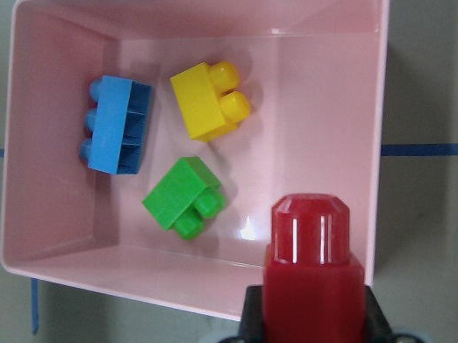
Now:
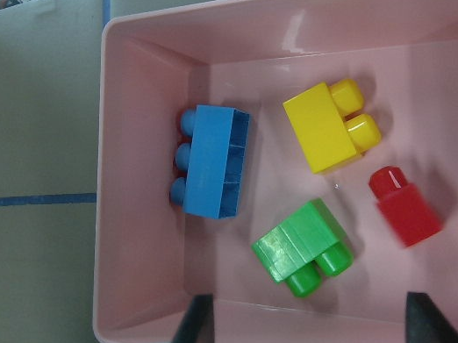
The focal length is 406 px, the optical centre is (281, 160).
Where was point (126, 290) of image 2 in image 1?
[33, 228]
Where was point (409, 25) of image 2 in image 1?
[268, 19]
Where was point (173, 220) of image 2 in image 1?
[83, 174]
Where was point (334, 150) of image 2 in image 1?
[208, 120]
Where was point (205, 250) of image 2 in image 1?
[112, 201]
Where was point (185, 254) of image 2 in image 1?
[95, 204]
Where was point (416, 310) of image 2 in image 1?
on the gripper
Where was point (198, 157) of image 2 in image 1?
[102, 120]
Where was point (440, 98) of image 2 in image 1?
[298, 82]
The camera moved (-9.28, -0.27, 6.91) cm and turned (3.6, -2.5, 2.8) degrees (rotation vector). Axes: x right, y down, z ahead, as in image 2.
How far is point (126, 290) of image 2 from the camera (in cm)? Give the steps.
Same point in image 1: (33, 228)
Lens distortion: small
Corrected for the turn = (33, 228) rotated by (-3.6, 2.5, -2.8) degrees = (58, 264)
Parallax in x = 58 - 126 = -68 px
Pixels from centre = 58 - 281 = -223 px
Depth = (focal length * move right - pixels from centre * move ahead) / parallax = (406 * (-9.28) - (-223) * 6.91) / (-68) = (-3767.68 - (-1540.93)) / (-68) = -2226.75 / (-68) = 32.7 cm
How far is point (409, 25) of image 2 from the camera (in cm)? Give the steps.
Same point in image 1: (268, 19)
Lens distortion: small
Corrected for the turn = (268, 19) rotated by (-3.6, 2.5, -2.8) degrees = (280, 47)
Parallax in x = 280 - 409 = -129 px
Pixels from centre = 280 - 281 = -1 px
Depth = (focal length * move right - pixels from centre * move ahead) / parallax = (406 * (-9.28) - (-1) * 6.91) / (-129) = (-3767.68 - (-6.91)) / (-129) = -3760.77 / (-129) = 29.2 cm
